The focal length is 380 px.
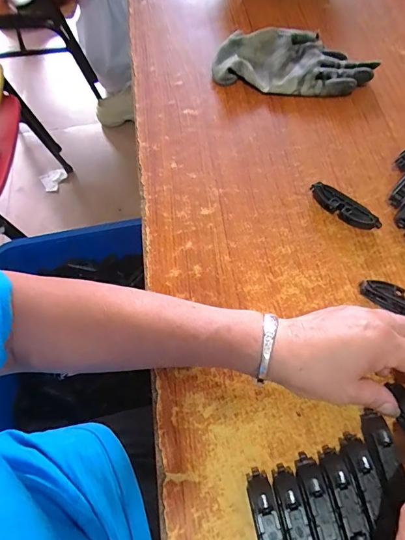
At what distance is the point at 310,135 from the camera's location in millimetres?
467

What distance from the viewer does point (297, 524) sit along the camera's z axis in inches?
10.71

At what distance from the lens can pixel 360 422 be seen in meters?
0.319

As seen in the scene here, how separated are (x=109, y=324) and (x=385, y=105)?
17.46 inches

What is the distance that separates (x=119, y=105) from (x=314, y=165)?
38.88 inches

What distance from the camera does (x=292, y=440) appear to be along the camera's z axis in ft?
1.031

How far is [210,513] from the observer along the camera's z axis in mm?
293

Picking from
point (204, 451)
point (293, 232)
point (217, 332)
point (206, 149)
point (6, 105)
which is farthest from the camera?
point (6, 105)

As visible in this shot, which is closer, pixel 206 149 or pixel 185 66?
pixel 206 149

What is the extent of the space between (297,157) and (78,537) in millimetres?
445

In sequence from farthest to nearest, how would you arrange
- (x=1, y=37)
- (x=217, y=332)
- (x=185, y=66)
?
(x=1, y=37)
(x=185, y=66)
(x=217, y=332)

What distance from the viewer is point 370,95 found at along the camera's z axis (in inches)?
19.47

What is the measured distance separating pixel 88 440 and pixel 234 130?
395 mm

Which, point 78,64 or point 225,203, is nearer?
point 225,203

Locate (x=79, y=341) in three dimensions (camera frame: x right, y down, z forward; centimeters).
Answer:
(-9.5, 5.6, 29.2)

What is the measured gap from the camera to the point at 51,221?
1197 millimetres

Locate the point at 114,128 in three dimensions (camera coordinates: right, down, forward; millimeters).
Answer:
(-299, -481, 1281)

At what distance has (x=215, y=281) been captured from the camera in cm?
38.3

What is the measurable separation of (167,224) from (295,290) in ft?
0.505

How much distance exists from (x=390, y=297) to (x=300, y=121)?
0.831ft

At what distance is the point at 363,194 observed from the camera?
0.425 meters

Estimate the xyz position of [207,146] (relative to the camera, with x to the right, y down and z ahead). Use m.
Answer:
(0.006, -0.153, 0.466)

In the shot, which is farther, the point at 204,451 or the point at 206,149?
the point at 206,149
